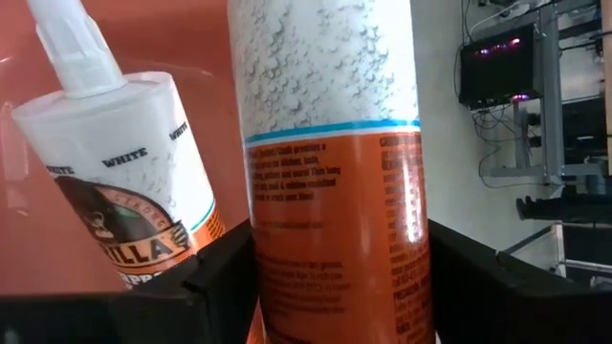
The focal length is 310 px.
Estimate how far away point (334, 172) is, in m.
0.068
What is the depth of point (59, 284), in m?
0.173
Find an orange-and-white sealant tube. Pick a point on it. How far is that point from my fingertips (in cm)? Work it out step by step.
Where the fingertips would meet: at (341, 225), depth ~ 10.9 cm
Orange-and-white sealant tube: at (329, 143), depth ~ 6.8 cm
Forward = object depth - fingertip depth = 6.8 - 10.9 = -4.1 cm
Right of the fingertips ~ -0.7 cm
Down from the fingertips ~ -2.5 cm
Total distance = sqrt(forward**2 + right**2 + down**2) = sqrt((-4.1)**2 + (-0.7)**2 + (-2.5)**2) = 4.9 cm
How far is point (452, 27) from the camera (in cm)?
225.2
